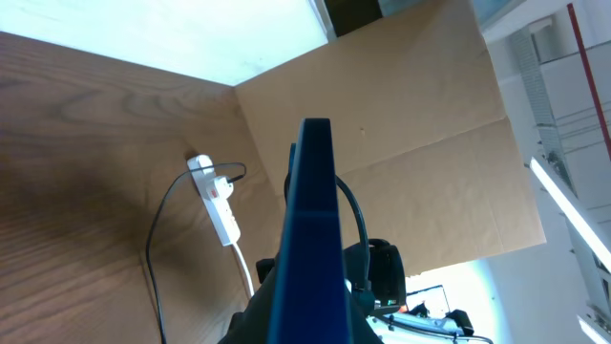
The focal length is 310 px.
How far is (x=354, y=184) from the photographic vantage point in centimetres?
103.8

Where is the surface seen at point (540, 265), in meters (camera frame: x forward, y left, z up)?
(3.379, -2.567, -1.018)

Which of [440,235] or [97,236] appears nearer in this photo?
[97,236]

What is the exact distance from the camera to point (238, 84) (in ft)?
3.490

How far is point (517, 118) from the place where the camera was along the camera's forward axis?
3249 mm

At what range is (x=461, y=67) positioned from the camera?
35.56 inches

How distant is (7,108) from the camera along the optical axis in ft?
1.183

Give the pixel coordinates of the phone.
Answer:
(310, 229)

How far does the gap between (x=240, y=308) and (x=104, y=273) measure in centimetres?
33.4

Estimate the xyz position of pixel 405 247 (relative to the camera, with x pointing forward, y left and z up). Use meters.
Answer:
(1.042, -0.328, -0.250)

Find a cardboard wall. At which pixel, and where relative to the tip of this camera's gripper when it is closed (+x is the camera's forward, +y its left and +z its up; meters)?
(401, 124), offset (0.875, -0.294, 0.184)

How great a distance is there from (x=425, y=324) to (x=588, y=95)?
3.395m

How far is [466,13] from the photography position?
87.2 centimetres

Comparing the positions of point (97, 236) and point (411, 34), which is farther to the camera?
point (411, 34)

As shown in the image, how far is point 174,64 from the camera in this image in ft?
2.285

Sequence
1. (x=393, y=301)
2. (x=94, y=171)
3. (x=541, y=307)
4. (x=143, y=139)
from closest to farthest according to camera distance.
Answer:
(x=393, y=301) < (x=94, y=171) < (x=143, y=139) < (x=541, y=307)

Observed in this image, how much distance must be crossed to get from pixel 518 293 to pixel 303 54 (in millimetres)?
3871

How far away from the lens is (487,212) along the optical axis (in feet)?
3.170

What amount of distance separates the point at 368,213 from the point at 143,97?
74.4 centimetres
